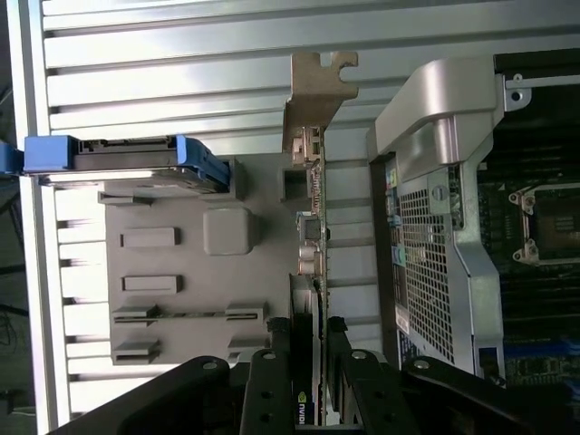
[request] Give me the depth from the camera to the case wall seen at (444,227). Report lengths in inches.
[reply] 8.6 in.
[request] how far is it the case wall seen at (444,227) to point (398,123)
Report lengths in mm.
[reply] 79 mm.
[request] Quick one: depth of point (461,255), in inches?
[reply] 7.9 in.
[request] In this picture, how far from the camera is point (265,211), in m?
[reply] 0.358 m.
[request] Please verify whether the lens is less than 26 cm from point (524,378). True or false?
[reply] False.
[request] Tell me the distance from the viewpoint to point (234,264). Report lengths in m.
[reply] 0.359 m.
